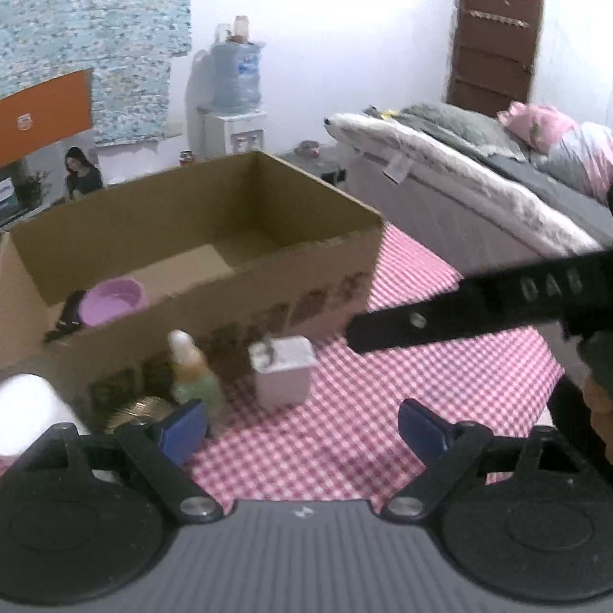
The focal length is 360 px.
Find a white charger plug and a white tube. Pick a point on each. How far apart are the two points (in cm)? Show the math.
White charger plug: pixel (283, 378), depth ≈ 25.1 cm
White tube: pixel (20, 419), depth ≈ 13.5 cm
Offset across the image ≈ 13.1 cm
Depth offset = 25.1 − 13.5 = 11.6 cm
Straight-line distance = √(offset across the image² + depth offset²) = √(13.1² + 11.6²) = 17.5 cm
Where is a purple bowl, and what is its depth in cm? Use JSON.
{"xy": [111, 301], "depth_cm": 34.6}
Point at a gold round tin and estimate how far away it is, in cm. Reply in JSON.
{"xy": [138, 409], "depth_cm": 21.6}
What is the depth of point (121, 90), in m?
1.283
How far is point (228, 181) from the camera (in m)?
0.396
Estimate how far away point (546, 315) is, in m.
0.096
